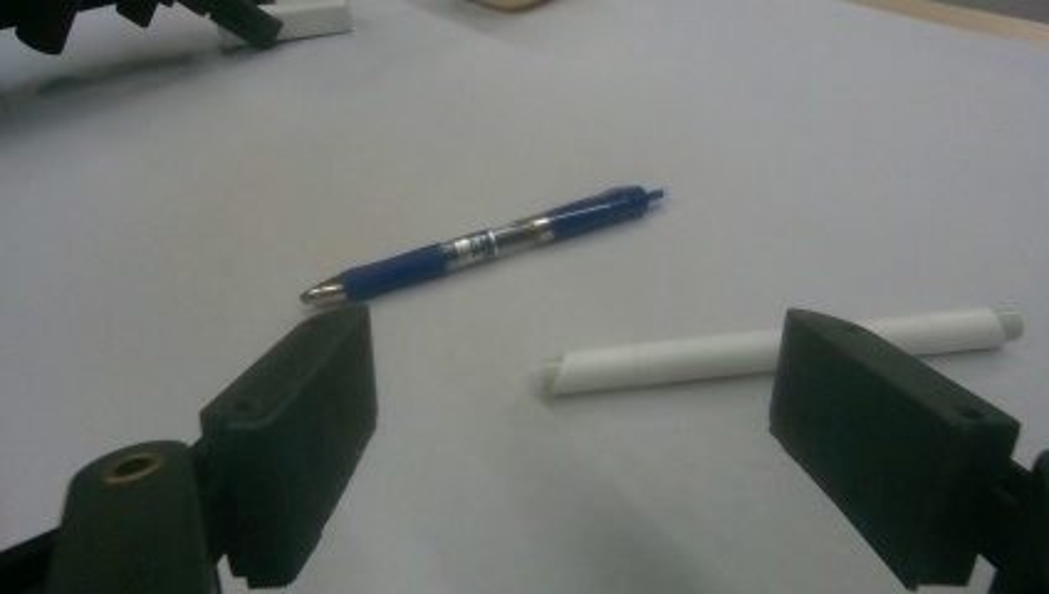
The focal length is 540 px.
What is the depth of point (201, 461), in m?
0.063
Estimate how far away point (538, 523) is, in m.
0.144
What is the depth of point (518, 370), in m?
0.178
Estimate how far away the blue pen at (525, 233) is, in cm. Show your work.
Actual size ~ 14.8 cm
Edge pixels: (304, 301), (661, 192)
Size in the image = sqrt((661 - 304)**2 + (301 - 192)**2) = 373 px
Depth = focal length * actual size / size in the image = 540 * 14.8 / 373 = 21.4 cm
